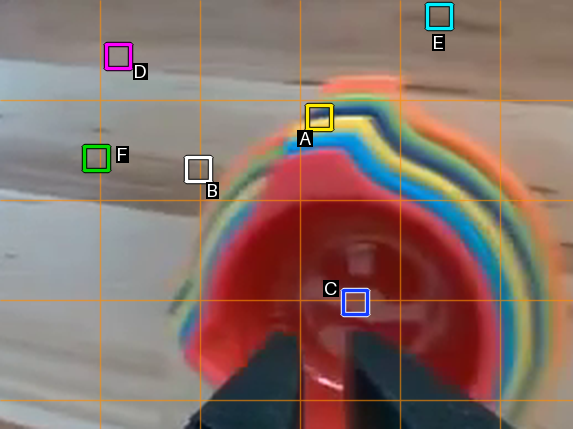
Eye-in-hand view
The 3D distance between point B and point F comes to 37 mm.
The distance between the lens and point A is 148 mm.
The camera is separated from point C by 154 mm.
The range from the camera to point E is 199 mm.
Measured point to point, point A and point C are 40 mm apart.
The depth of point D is 229 mm.
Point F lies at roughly 237 mm from the camera.
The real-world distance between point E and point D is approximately 100 mm.
